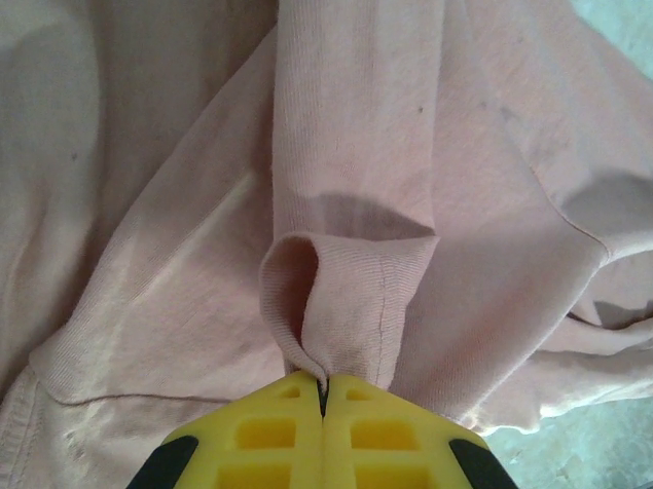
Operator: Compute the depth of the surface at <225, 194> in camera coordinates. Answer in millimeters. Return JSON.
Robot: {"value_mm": 131}
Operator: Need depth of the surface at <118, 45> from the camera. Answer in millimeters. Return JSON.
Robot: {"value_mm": 114}
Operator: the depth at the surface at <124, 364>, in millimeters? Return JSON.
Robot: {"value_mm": 140}
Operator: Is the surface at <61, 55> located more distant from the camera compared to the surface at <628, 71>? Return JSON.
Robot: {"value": false}
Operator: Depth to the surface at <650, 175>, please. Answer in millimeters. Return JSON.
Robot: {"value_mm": 255}
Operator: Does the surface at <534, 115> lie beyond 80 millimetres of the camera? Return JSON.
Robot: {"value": true}
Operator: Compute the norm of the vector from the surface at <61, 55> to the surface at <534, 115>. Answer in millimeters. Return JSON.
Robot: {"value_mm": 195}
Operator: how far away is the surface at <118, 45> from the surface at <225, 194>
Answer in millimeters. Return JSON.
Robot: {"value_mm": 52}
